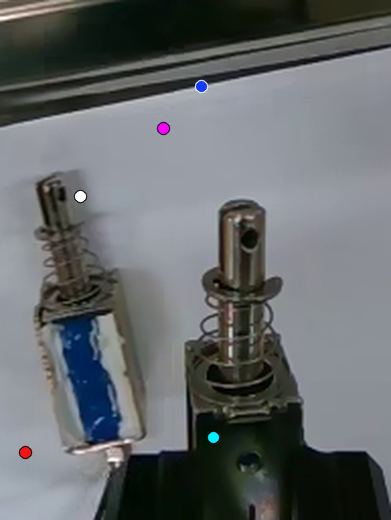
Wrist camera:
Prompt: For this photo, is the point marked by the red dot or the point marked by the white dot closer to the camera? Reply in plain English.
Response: Looks like the point marked by the white dot.

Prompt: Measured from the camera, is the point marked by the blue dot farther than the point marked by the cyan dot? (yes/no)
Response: yes

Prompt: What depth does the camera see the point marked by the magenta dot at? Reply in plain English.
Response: That's 14.8 cm.

